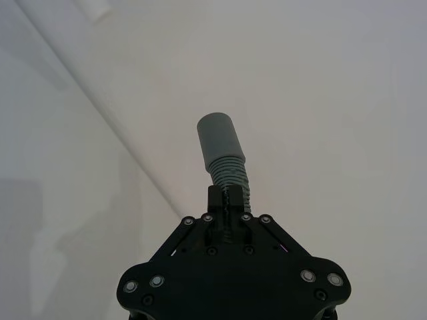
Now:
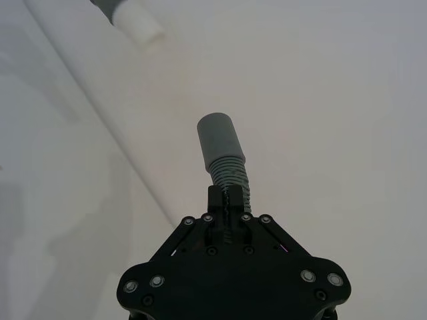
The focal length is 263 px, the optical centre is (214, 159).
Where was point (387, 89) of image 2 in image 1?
[392, 44]
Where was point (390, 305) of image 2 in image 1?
[401, 270]
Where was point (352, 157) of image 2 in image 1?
[356, 122]
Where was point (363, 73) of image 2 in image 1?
[365, 30]
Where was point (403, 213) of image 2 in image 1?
[413, 177]
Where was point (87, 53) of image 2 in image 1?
[69, 35]
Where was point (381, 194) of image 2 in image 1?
[388, 159]
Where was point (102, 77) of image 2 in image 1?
[88, 60]
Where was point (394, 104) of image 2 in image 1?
[400, 61]
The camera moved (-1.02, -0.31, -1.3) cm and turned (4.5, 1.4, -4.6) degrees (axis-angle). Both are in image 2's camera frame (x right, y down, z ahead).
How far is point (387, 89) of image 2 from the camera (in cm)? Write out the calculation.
Same point in image 1: (392, 44)
Lens distortion: small
With the camera's turn undone = (392, 44) rotated by (-4.5, -1.4, 4.6) degrees = (385, 83)
Parallax in y = 83 − 89 = -6 px, too small to triangulate
Estimated depth ≈ 34.1 cm
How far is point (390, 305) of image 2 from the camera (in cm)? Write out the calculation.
Same point in image 1: (401, 270)
Lens distortion: small
With the camera's turn undone = (401, 270) rotated by (-4.5, -1.4, 4.6) degrees = (388, 308)
Parallax in y = 308 − 305 = 3 px, too small to triangulate
Estimated depth ≈ 33.0 cm
